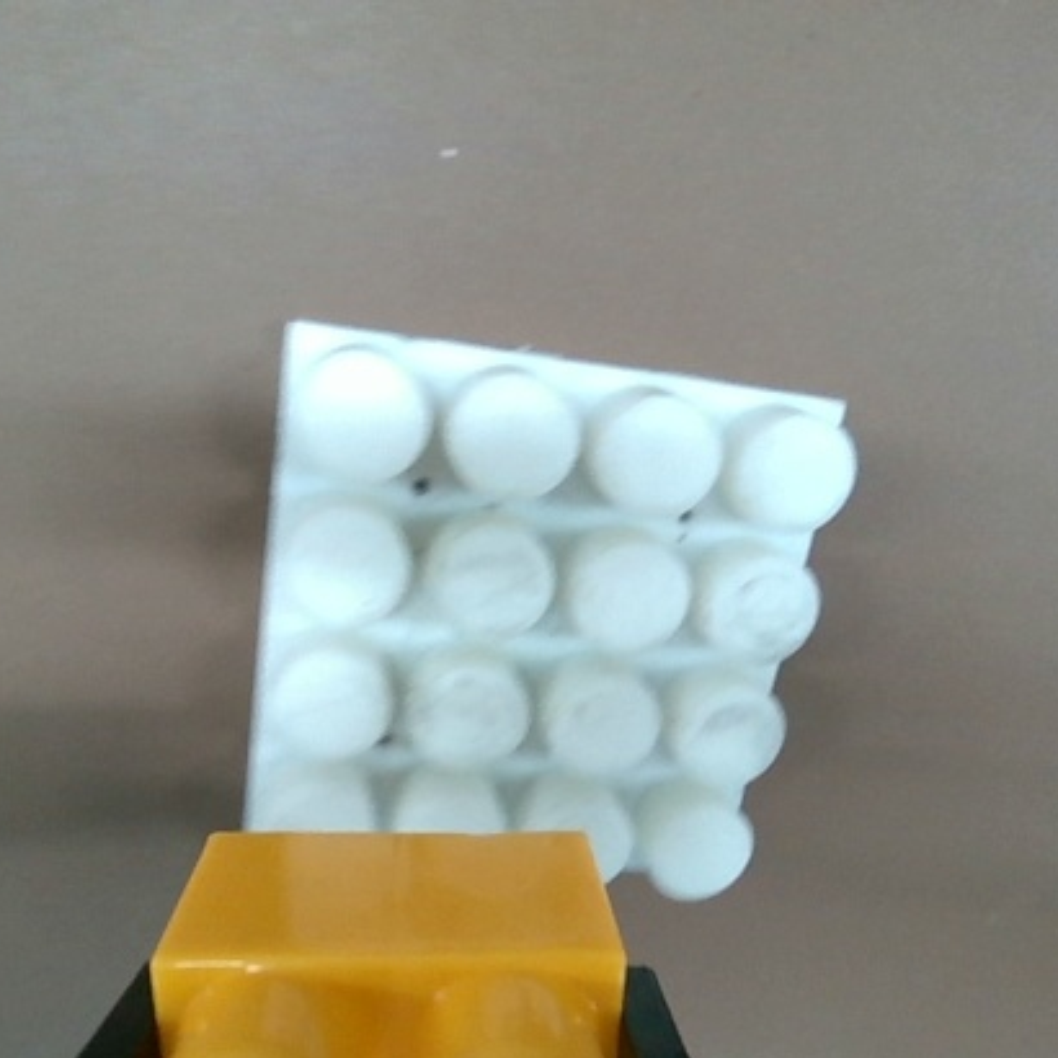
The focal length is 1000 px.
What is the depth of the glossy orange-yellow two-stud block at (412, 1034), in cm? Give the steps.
Actual size ≈ 5.8 cm
Endpoints: (161, 1034), (615, 1034)
Apparent size = 615 - 161 = 454 px
Distance = focal length × actual size / apparent size = 1000 × 5.8 / 454 = 12.8 cm
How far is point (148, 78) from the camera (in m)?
0.195
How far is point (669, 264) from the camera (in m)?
0.221
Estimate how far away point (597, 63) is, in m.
0.205
